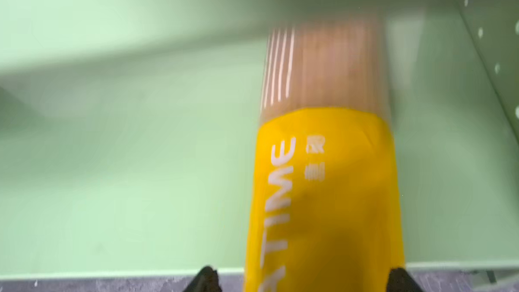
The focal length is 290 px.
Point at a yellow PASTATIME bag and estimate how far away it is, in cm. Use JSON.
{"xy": [325, 224], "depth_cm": 12.2}
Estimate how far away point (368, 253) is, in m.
0.119
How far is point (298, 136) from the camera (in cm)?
14.4
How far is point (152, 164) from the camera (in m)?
0.193
